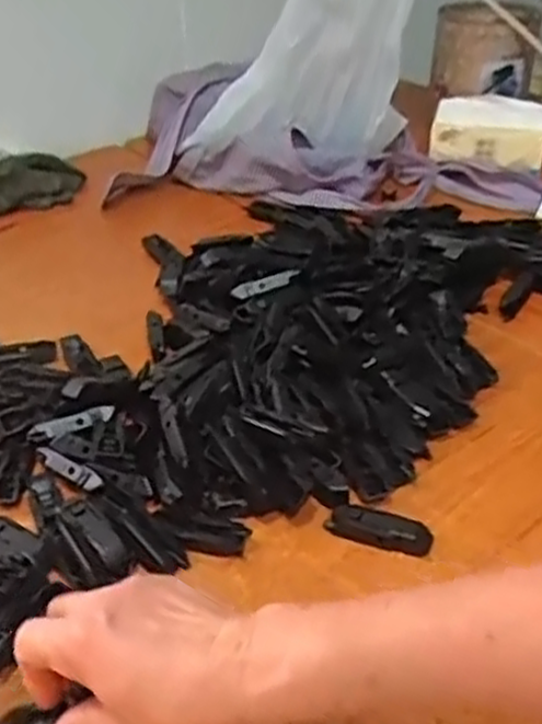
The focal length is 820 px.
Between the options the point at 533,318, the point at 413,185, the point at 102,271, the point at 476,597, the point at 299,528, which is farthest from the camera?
the point at 413,185

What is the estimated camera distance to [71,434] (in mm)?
577

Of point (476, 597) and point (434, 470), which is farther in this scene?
point (434, 470)

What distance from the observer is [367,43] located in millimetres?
906

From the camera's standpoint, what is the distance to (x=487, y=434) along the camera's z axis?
0.618m

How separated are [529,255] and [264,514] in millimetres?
407

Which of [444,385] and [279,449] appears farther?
[444,385]

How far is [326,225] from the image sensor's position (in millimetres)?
858

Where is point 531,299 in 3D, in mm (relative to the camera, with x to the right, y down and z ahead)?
(235, -56, 764)

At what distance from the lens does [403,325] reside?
0.705 meters

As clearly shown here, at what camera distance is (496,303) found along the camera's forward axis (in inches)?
30.59

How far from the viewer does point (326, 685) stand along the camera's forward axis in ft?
1.118

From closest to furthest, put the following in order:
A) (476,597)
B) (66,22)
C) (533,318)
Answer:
(476,597)
(533,318)
(66,22)

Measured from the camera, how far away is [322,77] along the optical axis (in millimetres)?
898

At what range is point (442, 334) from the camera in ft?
2.271

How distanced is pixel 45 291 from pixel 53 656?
0.498 m

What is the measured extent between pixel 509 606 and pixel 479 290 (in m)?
0.482

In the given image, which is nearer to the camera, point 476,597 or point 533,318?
point 476,597

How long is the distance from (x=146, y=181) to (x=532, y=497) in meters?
0.643

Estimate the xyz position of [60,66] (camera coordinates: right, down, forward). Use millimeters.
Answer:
(-308, -431, 1214)

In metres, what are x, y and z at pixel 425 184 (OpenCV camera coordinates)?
(0.178, -0.205, 0.984)

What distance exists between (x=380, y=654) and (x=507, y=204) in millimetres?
733

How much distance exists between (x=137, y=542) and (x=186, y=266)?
0.347m
